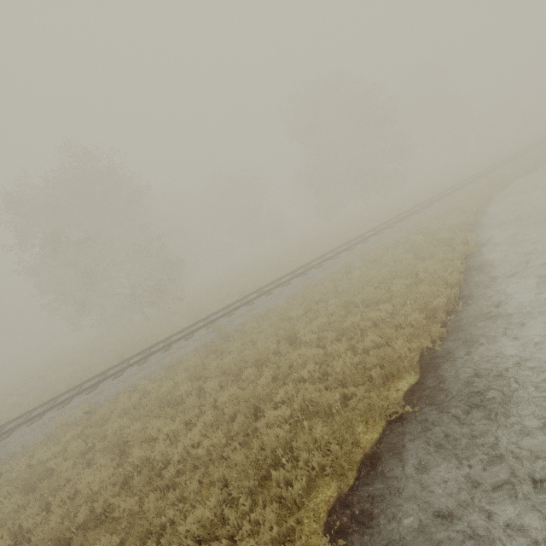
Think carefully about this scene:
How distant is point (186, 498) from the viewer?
535 cm

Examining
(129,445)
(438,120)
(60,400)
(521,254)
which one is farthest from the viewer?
(438,120)

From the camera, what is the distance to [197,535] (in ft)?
14.7

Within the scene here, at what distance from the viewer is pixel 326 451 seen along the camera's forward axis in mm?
4555

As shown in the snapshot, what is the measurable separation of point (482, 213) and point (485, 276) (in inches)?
344

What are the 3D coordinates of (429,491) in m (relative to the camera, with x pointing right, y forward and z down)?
(2.26, 3.95, 3.17)

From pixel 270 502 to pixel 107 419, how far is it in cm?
837

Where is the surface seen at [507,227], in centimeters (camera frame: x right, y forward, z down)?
(1035, 1206, -202)

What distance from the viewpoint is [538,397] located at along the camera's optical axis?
4617 mm

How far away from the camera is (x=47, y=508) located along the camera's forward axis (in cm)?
702

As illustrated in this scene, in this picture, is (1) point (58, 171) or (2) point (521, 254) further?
(1) point (58, 171)

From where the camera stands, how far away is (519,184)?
17844 mm

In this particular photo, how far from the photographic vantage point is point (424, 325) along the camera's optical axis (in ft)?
24.2

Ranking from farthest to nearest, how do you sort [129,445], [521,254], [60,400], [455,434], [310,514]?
[60,400] > [521,254] > [129,445] > [455,434] > [310,514]

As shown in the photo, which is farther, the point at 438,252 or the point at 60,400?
the point at 60,400

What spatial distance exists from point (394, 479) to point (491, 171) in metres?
26.1

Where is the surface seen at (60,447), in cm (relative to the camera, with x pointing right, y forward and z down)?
(-722, 927, 592)

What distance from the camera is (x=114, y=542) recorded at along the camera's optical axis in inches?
188

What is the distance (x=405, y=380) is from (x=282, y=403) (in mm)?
2996

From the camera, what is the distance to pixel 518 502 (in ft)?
11.4

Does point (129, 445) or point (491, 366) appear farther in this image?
point (129, 445)
